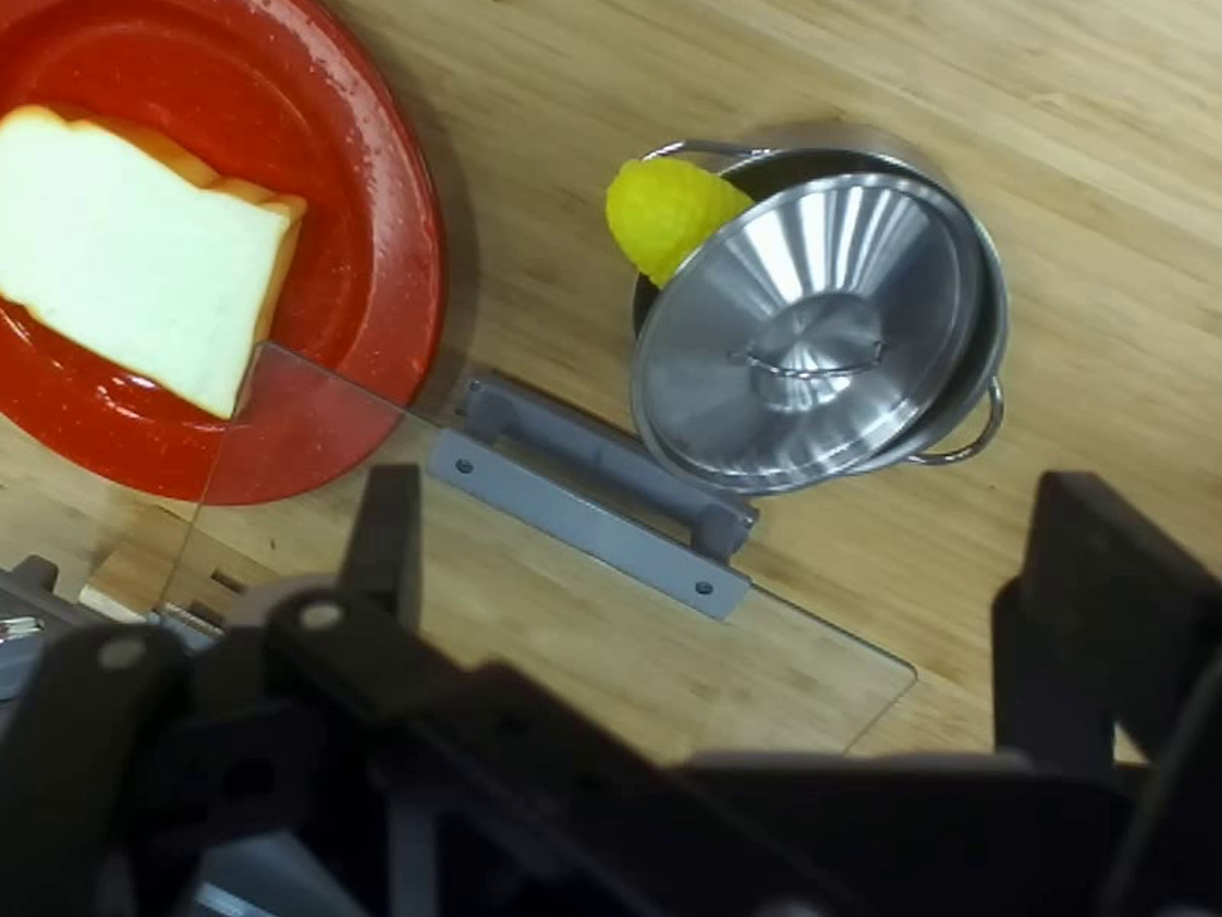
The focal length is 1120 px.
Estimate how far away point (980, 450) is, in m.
0.450
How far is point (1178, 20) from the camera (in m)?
0.363
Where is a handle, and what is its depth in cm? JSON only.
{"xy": [969, 453], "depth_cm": 44.4}
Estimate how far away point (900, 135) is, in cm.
39.7
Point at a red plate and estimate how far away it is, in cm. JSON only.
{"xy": [93, 6], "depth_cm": 44.0}
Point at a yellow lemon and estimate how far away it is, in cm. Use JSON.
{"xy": [670, 202], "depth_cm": 32.9}
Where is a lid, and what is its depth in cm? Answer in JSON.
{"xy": [812, 319], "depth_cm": 35.0}
